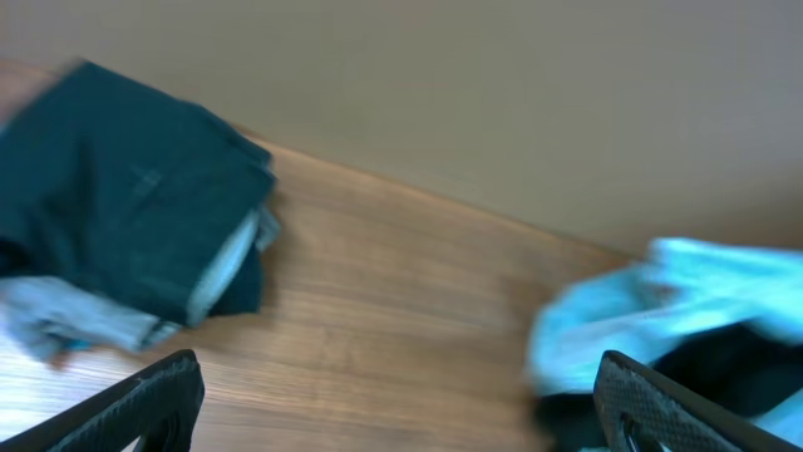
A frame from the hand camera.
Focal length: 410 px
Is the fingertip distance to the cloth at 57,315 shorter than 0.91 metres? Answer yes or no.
yes
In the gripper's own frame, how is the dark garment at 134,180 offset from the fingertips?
0.259 metres left, then 0.060 metres down, then 0.300 metres forward
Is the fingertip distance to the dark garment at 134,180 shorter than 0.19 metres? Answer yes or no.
no
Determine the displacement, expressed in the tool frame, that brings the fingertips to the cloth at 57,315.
0.300 metres left, then 0.152 metres down, then 0.209 metres forward
